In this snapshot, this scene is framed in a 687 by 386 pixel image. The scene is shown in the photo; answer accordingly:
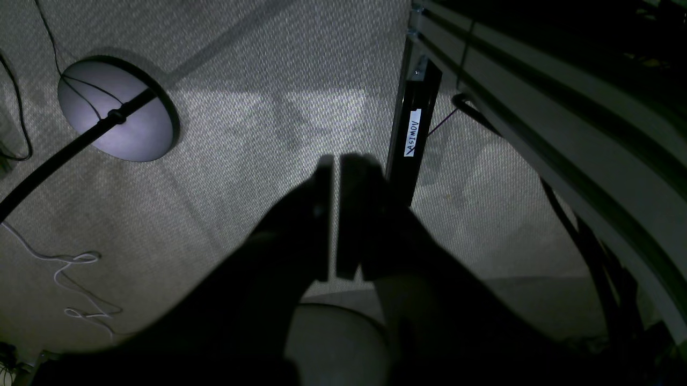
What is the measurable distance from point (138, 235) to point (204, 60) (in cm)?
60.3

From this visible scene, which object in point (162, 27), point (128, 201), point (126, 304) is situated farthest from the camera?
point (126, 304)

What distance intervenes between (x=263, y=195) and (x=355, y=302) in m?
0.527

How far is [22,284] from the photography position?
1040 millimetres

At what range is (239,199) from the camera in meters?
0.779

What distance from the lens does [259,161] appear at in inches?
27.82

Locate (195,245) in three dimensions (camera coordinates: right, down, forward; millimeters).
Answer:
(-473, 153, 892)

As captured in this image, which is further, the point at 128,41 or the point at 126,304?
the point at 126,304

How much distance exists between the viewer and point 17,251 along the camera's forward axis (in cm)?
92.5

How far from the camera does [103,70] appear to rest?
1.850 ft

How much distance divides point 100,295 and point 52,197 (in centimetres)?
47.7

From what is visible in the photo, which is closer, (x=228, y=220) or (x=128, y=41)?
(x=128, y=41)

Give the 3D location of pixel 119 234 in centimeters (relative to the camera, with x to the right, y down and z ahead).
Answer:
(-68.8, 11.4, 86.7)

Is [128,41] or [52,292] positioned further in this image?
[52,292]

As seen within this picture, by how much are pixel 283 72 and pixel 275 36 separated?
65mm

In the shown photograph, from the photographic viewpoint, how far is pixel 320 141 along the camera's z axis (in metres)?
0.673

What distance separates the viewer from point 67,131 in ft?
2.192

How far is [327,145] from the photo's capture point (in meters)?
0.678

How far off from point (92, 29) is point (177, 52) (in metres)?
0.154

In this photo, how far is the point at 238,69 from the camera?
579 mm

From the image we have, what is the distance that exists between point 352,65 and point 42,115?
705mm

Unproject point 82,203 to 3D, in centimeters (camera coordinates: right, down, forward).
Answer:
(-73.9, 2.0, 79.7)

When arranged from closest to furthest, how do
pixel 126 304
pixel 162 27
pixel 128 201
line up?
pixel 162 27 < pixel 128 201 < pixel 126 304
